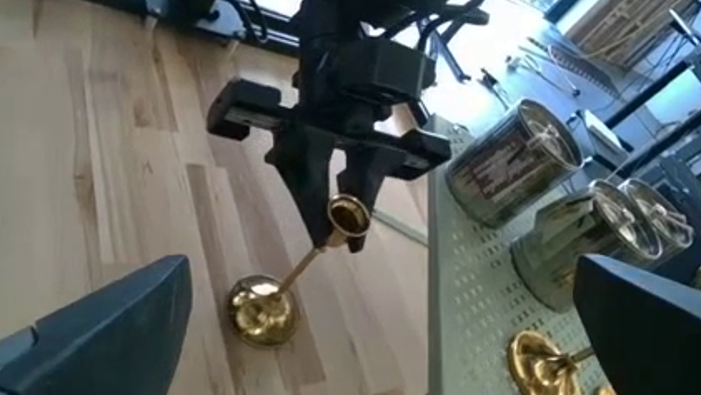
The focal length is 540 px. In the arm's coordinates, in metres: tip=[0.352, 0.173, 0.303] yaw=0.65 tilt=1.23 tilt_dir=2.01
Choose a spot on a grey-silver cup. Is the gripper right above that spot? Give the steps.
Grey-silver cup: pixel (523, 157)
Going straight down, the gripper lands: below the picture
Error right in the picture ≈ 0.211 m
Error up in the picture ≈ 0.259 m
Picture right, in the arm's axes = (cos(yaw), sin(yaw)) = (cos(0.65), sin(0.65)) = (0.796, 0.605)
Picture up, in the arm's axes = (-sin(yaw), cos(yaw)) = (-0.605, 0.796)
Move = error right × picture right + error up × picture up = 0.211 × (0.796, 0.605) + 0.259 × (-0.605, 0.796) = (0.011, 0.334) m
Goal = tip + move = (0.352, 0.173) + (0.011, 0.334) = (0.363, 0.507) m
Distance to move = √(0.011² + 0.334²) = 0.334 m
Lined up (within 0.02 m)? 0.334 ≥ 0.02, so no
